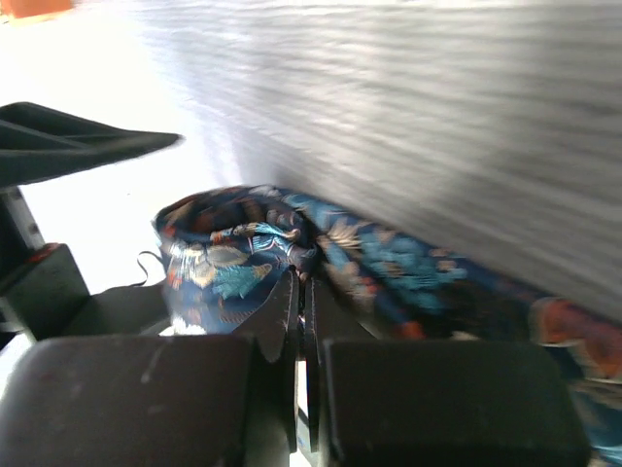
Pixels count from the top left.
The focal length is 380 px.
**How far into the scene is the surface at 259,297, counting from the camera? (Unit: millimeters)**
About 141 mm

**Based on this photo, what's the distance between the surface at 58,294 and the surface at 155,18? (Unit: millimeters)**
About 156 mm

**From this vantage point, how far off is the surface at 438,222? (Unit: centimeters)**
About 9.9 cm

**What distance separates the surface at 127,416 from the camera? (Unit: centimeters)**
About 3.0 cm

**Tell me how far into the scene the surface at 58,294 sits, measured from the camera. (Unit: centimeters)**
About 20.4 cm

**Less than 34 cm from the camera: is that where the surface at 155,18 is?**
Yes

